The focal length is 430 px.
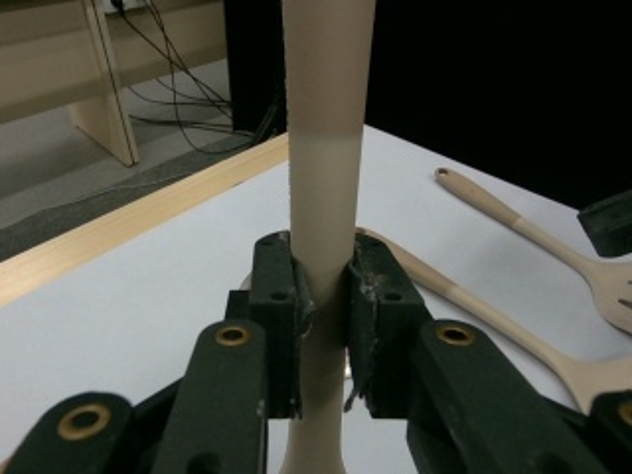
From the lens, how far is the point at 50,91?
1.35m

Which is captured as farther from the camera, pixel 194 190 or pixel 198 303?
pixel 194 190

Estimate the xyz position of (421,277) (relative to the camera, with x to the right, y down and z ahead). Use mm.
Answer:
(95, 37, 399)

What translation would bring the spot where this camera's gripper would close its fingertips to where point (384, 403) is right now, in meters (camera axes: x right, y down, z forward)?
(0.012, 0.024, -0.032)

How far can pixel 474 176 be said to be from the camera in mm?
559

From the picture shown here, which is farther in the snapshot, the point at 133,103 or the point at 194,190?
the point at 133,103

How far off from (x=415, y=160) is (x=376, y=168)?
0.06 meters

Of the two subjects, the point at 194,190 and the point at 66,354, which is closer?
the point at 66,354

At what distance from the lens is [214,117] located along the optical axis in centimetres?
203.8

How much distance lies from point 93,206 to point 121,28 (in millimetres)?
622

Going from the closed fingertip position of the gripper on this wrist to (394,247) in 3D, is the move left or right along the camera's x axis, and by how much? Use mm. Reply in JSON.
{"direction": "right", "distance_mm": 76}

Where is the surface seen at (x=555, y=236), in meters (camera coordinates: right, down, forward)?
(0.254, -0.001, 0.476)

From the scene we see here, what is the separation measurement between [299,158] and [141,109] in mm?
2220

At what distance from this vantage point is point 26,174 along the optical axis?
1.63 metres

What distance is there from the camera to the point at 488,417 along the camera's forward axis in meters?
0.06

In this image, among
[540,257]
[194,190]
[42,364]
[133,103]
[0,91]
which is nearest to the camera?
[42,364]

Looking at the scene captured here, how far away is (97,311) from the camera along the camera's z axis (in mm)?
362

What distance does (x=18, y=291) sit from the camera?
0.40m

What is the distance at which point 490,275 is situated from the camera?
42.6 centimetres

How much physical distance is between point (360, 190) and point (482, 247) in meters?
0.15

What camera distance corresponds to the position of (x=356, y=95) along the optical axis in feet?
0.25

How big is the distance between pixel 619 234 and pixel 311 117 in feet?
1.02

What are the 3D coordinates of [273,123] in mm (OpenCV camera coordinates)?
(-156, -414, 1555)

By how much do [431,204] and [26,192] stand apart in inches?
63.50

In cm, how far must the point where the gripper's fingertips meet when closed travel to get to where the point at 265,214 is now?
37.2

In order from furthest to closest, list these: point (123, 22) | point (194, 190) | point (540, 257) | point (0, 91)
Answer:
point (123, 22)
point (0, 91)
point (194, 190)
point (540, 257)

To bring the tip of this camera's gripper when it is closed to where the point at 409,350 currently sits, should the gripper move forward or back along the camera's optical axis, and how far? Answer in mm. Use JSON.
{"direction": "back", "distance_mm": 35}
